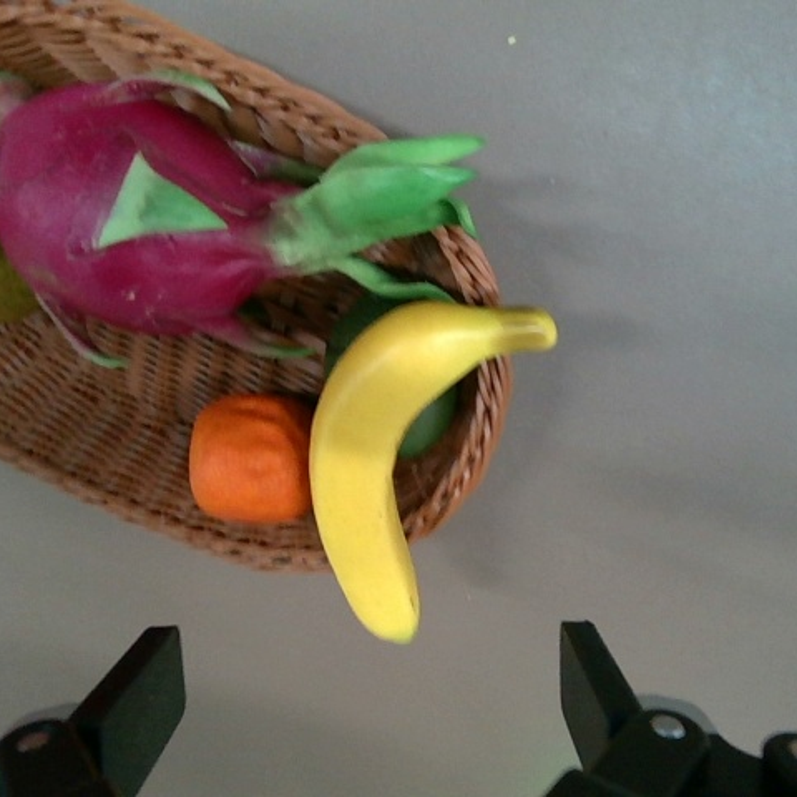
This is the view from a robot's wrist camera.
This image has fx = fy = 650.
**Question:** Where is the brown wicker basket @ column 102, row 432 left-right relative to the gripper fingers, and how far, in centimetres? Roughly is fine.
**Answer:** My estimate is 17 cm to the left.

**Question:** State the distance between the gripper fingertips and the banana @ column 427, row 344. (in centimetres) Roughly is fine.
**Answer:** approx 12 cm

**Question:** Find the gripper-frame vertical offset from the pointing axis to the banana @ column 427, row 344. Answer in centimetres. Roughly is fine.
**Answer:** It's 7 cm up.

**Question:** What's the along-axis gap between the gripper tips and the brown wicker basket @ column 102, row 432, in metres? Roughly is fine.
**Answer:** Estimated 0.21 m.

